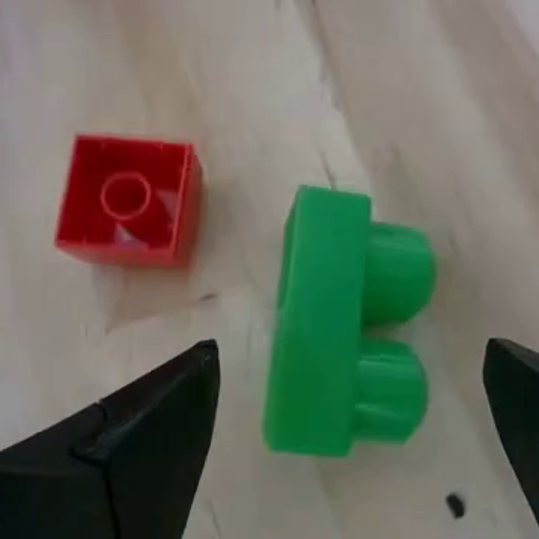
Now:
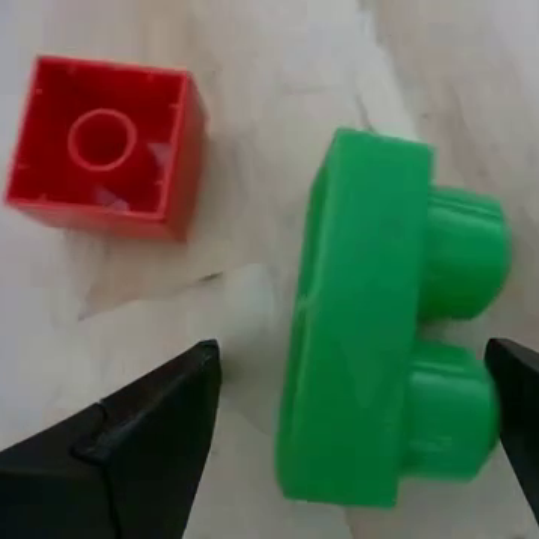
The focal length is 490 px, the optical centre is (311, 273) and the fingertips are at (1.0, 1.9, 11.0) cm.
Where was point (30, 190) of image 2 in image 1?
[73, 234]
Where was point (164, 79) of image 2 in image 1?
[172, 149]
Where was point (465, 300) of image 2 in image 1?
[403, 307]
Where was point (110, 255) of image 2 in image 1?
[129, 282]
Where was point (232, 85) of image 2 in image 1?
[222, 145]
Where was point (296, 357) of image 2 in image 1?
[276, 352]
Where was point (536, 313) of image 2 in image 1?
[463, 317]
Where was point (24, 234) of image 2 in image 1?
[63, 268]
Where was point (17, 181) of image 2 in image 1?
[62, 228]
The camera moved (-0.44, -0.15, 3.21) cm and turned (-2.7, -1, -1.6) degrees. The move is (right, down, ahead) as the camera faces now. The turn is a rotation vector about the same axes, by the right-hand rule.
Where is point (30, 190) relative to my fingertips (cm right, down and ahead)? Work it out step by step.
Match in image 1: (73, 234)
Lens distortion: small
Corrected for the turn = (73, 234) rotated by (2.7, 1, 1.6) degrees = (84, 205)
Parallax in x = 84 - 30 = 54 px
Pixels from centre = 84 - 311 = -227 px
Depth = (focal length * move right - pixels from centre * move ahead) / parallax = (490 * (-0.44) - (-227) * 3.21) / 54 = (-215.6 - (-728.67)) / 54 = 513.07 / 54 = 9.5 cm
Right of the camera = (x - centre x) * depth / focal length = (30 - 311) * 9.5 / 490 = -5.4 cm
Down from the camera = (y - centre y) * depth / focal length = (190 - 273) * 9.5 / 490 = -1.6 cm
Offset = (right, down, depth) - fingertips = (-5.4, -1.6, 9.5) - (1.0, 1.9, 11.0) = (-6.4, -3.5, -1.5) cm
If I closed now, would that point be between the fingertips? no
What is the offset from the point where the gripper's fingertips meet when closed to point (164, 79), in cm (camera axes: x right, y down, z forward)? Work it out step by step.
Match in image 1: (172, 149)
Lens distortion: small
Corrected for the turn = (172, 149) rotated by (2.7, 1, 1.6) degrees = (183, 121)
Parallax in y = 121 - 79 = 42 px
Pixels from centre = 121 - 273 = -152 px
Depth = (focal length * move down - pixels from centre * move ahead) / parallax = (490 * (-0.15) - (-152) * 3.21) / 42 = (-73.5 - (-487.92)) / 42 = 414.42 / 42 = 9.9 cm
Right of the camera = (x - centre x) * depth / focal length = (164 - 311) * 9.9 / 490 = -3.0 cm
Down from the camera = (y - centre y) * depth / focal length = (79 - 273) * 9.9 / 490 = -3.9 cm
Offset = (right, down, depth) - fingertips = (-3.0, -3.9, 9.9) - (1.0, 1.9, 11.0) = (-4.0, -5.8, -1.1) cm
If I closed now, would that point be between the fingertips? no
